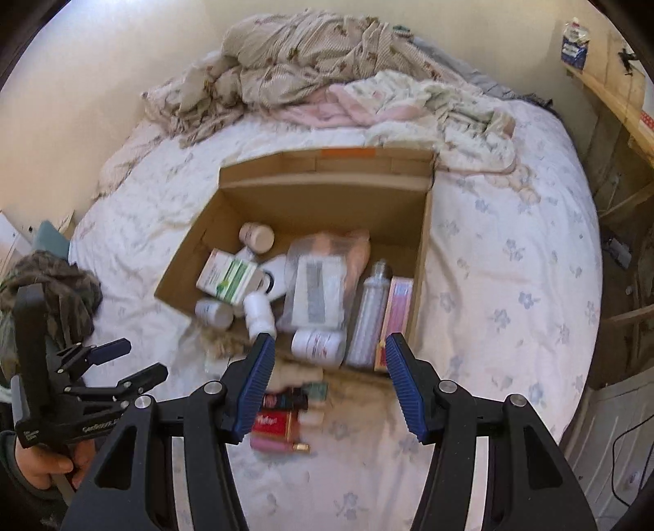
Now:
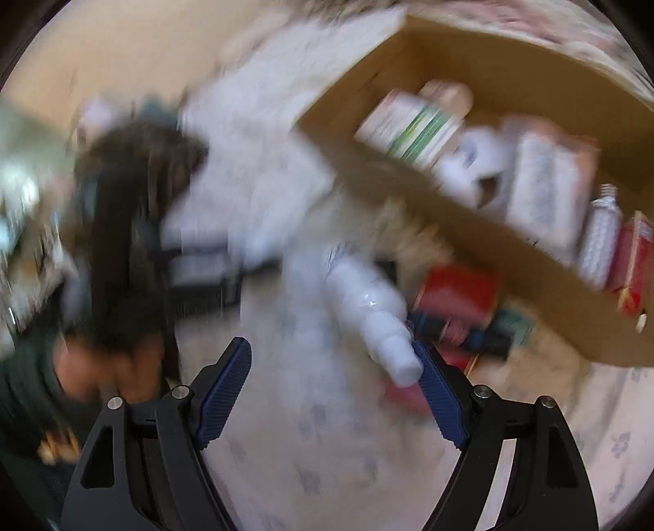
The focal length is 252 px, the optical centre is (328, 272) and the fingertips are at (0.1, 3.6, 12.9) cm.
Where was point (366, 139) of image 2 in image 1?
[202, 291]
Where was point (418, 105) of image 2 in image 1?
[230, 258]
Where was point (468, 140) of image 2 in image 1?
[268, 271]
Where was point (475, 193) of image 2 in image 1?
[273, 312]
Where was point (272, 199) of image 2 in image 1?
[156, 337]
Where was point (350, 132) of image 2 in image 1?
[192, 286]
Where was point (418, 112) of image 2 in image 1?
[230, 264]
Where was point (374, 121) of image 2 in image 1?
[204, 277]
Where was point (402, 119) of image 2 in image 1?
[220, 272]
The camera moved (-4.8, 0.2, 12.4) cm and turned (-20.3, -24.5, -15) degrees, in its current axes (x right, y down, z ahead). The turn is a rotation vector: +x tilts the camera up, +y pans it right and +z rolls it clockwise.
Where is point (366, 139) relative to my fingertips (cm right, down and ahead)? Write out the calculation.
Same point in image 1: (202, 291)
Lens distortion: too large to triangulate
Depth by eye ≈ 19.0 cm
Right of the camera ≈ 3.2 cm
Down from the camera ≈ -11.2 cm
Offset = (right, down, depth) - fingertips = (3.2, -11.2, 19.0) - (0.1, 3.6, 12.9) = (3.1, -14.8, 6.1) cm
If I closed now, would that point be between the fingertips? no
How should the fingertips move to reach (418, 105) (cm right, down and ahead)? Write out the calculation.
Same point in image 1: (230, 258)
Lens distortion: too large to triangulate
Depth by eye ≈ 17.0 cm
Right of the camera ≈ 7.7 cm
Down from the camera ≈ -14.2 cm
Offset = (right, down, depth) - fingertips = (7.7, -14.2, 17.0) - (0.1, 3.6, 12.9) = (7.6, -17.8, 4.1) cm
If I closed now, would that point be between the fingertips? no
